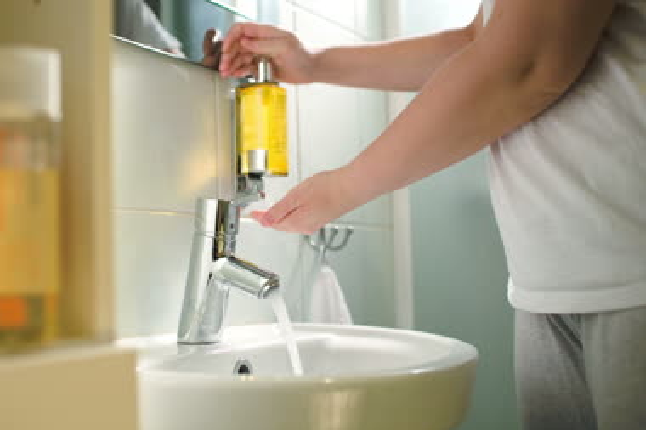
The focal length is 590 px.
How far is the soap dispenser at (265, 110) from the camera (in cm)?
91.1
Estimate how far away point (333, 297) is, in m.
1.044
